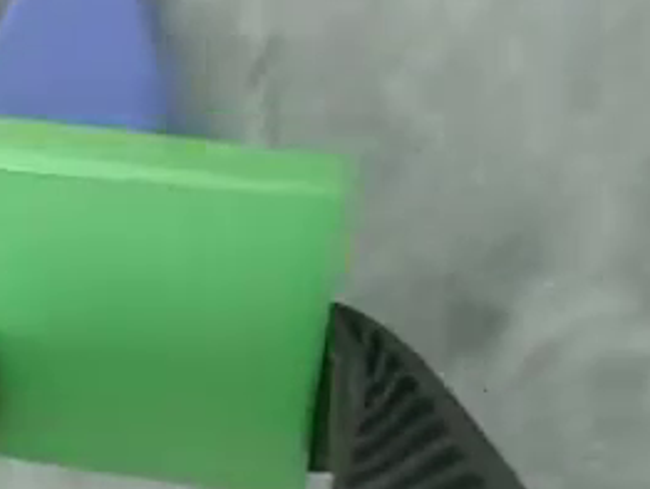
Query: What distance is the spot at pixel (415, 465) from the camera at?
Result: About 10.4 centimetres.
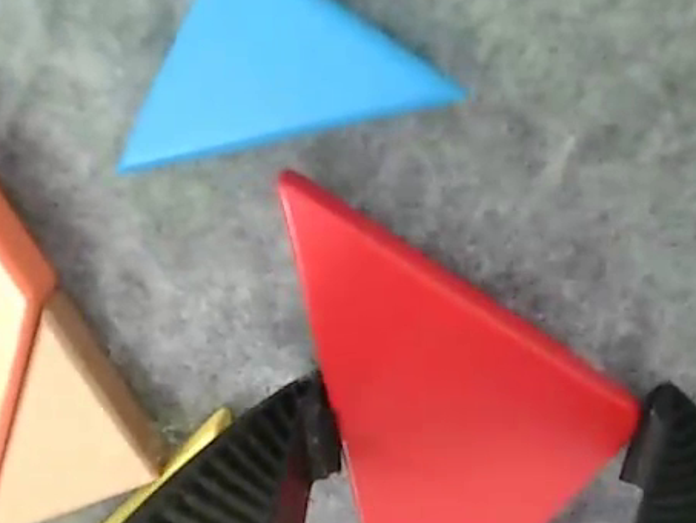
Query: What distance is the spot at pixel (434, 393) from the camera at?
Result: About 10.7 centimetres.
